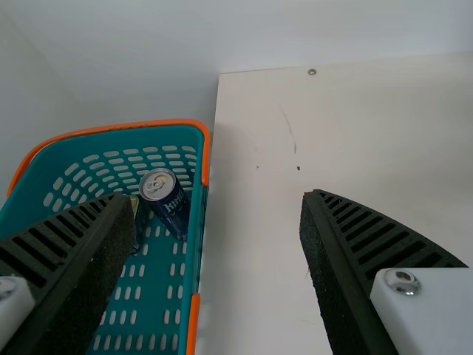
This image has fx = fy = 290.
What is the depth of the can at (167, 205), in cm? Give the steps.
Real span ≈ 5.3 cm
Edges: (155, 215), (184, 192)
Span in the image = √((184 - 155)² + (215 - 192)²) = 37 px
Depth = focal length · real span / span in the image = 290 · 5.3 / 37 = 41.5 cm
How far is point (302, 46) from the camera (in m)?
0.493
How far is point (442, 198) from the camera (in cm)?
35.5
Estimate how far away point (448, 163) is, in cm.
37.9
